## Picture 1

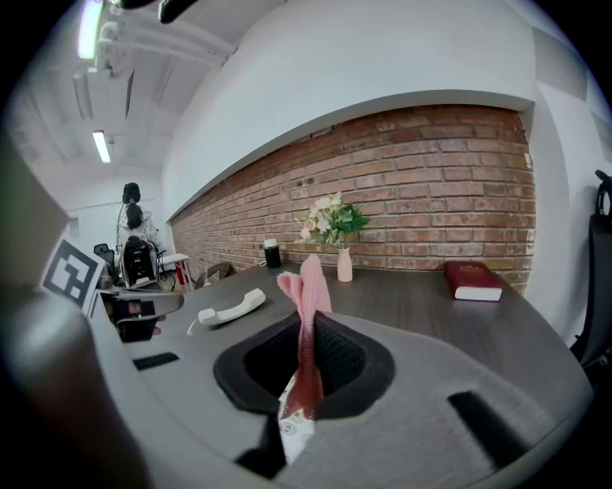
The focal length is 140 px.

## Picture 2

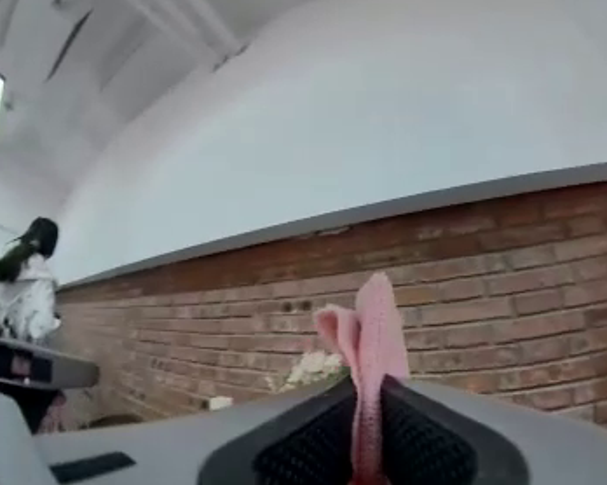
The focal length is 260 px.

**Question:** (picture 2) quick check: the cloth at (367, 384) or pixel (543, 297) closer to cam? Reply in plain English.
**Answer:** The cloth at (367, 384) is closer.

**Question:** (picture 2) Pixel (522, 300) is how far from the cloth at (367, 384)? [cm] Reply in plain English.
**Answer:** 62.7 cm or so.

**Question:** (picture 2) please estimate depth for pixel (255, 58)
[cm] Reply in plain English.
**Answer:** 139.1 cm.

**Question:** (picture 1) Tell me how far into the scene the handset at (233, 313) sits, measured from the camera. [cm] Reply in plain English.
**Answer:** Maybe 36.4 cm.

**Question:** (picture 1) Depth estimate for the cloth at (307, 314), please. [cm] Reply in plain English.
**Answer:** Depth: 10.1 cm.

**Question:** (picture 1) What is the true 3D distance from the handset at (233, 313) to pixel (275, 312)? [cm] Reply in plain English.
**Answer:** approx 12.4 cm

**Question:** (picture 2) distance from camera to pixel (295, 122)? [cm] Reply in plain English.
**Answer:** Looks like 93.0 cm.

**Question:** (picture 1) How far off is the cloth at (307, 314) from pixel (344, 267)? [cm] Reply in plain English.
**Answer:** 45.9 cm or so.

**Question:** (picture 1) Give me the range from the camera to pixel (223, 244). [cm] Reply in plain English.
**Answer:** Roughly 134.0 cm.

